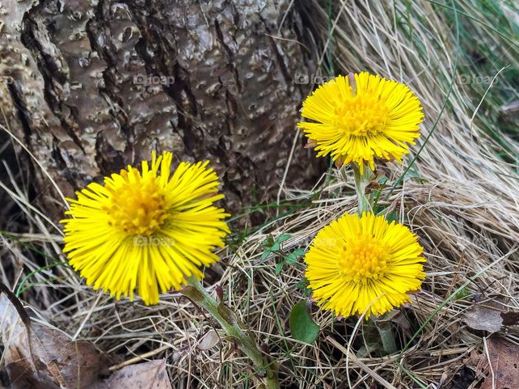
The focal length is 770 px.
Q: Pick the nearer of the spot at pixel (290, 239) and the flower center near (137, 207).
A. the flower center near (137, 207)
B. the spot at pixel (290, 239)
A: A. the flower center near (137, 207)
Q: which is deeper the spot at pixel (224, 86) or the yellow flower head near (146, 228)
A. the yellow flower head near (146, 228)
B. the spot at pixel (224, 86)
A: B. the spot at pixel (224, 86)
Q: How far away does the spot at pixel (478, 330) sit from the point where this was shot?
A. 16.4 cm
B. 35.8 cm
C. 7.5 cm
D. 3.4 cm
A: A. 16.4 cm
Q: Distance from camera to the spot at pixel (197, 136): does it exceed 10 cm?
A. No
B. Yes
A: B. Yes
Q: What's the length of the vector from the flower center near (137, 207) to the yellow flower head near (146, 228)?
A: 0.4 cm
